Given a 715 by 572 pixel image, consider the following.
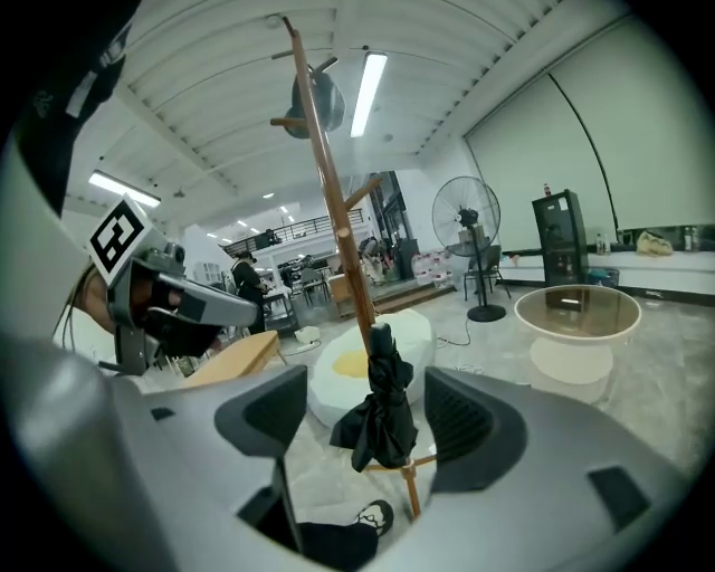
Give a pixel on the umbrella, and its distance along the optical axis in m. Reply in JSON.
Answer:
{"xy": [385, 384], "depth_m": 0.234}

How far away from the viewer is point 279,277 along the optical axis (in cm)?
796.5

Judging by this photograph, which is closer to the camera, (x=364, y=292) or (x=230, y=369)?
(x=364, y=292)

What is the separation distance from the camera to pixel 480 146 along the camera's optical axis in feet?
6.336

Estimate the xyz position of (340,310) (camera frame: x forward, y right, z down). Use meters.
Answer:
(2.993, -0.449, 0.457)

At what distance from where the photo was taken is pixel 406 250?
3682mm

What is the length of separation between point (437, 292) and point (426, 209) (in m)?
2.158

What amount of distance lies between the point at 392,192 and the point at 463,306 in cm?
505.4

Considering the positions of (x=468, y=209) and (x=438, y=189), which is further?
(x=438, y=189)

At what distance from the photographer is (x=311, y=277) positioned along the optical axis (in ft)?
11.702

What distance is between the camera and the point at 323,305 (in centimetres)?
321.8

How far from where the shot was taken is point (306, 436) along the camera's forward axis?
74.6cm

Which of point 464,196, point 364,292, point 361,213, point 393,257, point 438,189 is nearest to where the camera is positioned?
point 364,292

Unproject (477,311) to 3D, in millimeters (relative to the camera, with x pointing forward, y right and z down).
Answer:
(1642, 1240, 291)

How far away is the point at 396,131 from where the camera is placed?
7.336 ft

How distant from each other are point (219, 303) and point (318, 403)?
86.7 centimetres

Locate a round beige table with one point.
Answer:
(577,317)

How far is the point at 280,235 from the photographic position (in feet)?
26.624

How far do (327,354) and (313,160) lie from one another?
3.177 meters
